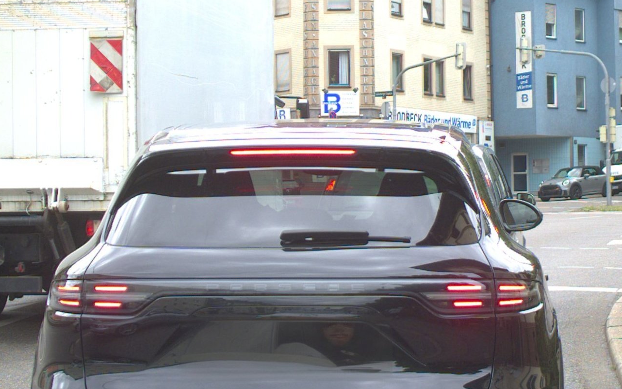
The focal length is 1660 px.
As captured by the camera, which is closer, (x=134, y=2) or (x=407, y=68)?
(x=134, y=2)

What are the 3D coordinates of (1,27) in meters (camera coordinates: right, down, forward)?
(-2.38, -1.27, 12.83)

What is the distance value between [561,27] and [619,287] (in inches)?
2395

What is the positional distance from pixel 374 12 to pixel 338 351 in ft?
210

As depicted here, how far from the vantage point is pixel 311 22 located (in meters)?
69.7

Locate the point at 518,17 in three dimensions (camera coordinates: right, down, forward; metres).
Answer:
(9.81, -8.32, 78.42)

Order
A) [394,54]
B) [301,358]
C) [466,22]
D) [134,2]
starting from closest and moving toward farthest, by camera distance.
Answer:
[301,358] → [134,2] → [394,54] → [466,22]

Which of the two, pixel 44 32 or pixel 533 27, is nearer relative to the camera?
pixel 44 32

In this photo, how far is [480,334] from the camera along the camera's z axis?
18.4 ft

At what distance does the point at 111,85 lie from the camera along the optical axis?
41.8ft

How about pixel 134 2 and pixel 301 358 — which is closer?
pixel 301 358

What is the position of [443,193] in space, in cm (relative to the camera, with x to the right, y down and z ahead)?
(44, 0, 552)

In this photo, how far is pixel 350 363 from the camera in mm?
5531

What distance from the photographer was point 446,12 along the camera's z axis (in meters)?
73.7

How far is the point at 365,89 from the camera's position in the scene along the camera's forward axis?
6898 cm

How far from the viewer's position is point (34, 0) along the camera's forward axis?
12.8 metres

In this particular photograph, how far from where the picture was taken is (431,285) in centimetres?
563

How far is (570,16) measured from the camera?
78.8 metres

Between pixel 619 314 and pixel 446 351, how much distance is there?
1007 centimetres

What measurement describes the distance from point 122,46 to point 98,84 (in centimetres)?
43

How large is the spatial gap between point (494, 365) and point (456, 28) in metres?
69.6

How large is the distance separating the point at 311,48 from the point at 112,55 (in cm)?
5715

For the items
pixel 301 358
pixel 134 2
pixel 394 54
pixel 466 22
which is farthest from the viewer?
pixel 466 22
